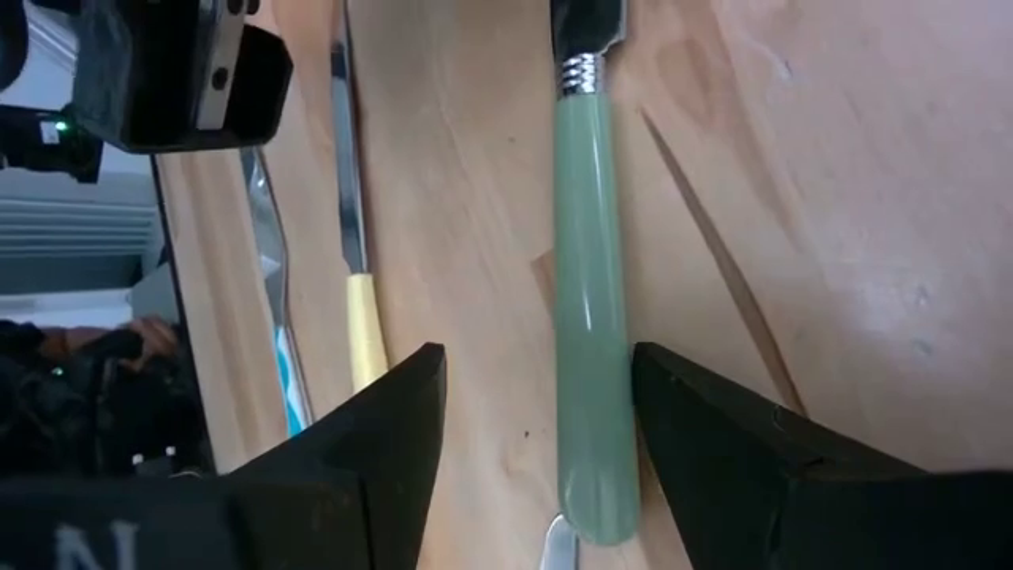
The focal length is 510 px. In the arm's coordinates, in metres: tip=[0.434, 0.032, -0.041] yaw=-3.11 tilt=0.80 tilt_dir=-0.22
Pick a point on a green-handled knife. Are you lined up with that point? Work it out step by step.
Green-handled knife: pixel (591, 301)
Spot straight below the gripper: (558, 364)
Gap right in the picture ≈ 0.006 m
Gap up in the picture ≈ 0.015 m
Picture right, in the arm's axes = (cos(yaw), sin(yaw)) = (cos(-3.11), sin(-3.11)) = (-1.000, -0.032)
Picture up, in the arm's axes = (-sin(yaw), cos(yaw)) = (0.032, -1.000)
Move = gap right · picture right + gap up · picture up = 0.006 · (-1.000, -0.032) + 0.015 · (0.032, -1.000) = (-0.006, -0.015) m
Target = tip + move = (0.434, 0.032) + (-0.006, -0.015) = (0.428, 0.017) m
Length of the move = √((-0.006)² + (-0.015)²) = 0.016 m
Lined up (within 0.02 m)? 0.016 < 0.02, so yes
